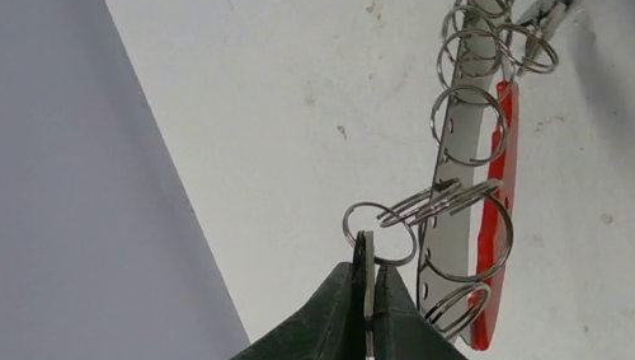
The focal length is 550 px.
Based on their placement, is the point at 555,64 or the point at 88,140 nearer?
the point at 555,64

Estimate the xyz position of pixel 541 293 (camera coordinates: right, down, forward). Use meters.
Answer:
(0.140, 0.070, 0.325)

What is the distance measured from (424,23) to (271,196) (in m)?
0.240

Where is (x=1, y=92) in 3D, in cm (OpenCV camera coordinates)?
(-31.1, -8.6, 59.6)

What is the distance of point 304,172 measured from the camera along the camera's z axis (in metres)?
0.461

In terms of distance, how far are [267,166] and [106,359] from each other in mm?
306

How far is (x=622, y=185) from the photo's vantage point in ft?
0.870

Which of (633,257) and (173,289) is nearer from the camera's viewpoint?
(633,257)

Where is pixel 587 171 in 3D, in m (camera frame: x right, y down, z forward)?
(0.143, -0.005, 0.277)

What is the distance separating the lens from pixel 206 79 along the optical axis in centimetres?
52.1

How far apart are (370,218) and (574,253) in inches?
6.47

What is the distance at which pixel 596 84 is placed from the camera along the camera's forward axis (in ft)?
0.851

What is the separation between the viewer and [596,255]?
0.288 metres

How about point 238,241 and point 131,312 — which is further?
point 131,312

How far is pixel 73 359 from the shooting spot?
1.973 feet

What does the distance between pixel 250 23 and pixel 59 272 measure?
1.137 ft

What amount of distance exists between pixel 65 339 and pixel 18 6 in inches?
13.63

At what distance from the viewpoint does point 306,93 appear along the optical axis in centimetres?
42.5

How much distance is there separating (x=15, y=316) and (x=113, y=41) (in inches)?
12.03

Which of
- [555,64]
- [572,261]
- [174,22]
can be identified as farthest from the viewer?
[174,22]

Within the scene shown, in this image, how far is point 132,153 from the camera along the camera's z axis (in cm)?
67.0

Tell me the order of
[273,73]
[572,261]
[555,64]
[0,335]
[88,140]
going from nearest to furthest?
[555,64] < [572,261] < [273,73] < [0,335] < [88,140]

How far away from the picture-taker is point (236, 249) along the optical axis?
1.948ft
